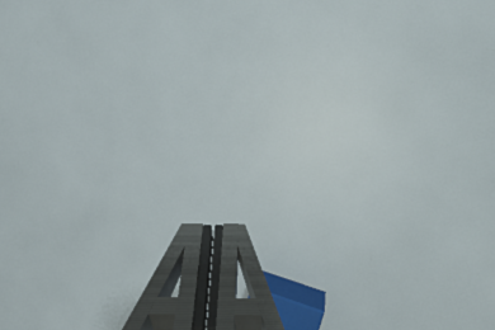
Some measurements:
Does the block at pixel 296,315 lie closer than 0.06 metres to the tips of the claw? no
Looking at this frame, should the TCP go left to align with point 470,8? no
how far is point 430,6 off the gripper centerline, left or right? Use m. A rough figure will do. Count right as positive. +0.09
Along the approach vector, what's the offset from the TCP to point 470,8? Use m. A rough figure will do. 0.13
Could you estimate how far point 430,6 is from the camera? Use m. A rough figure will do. 0.23
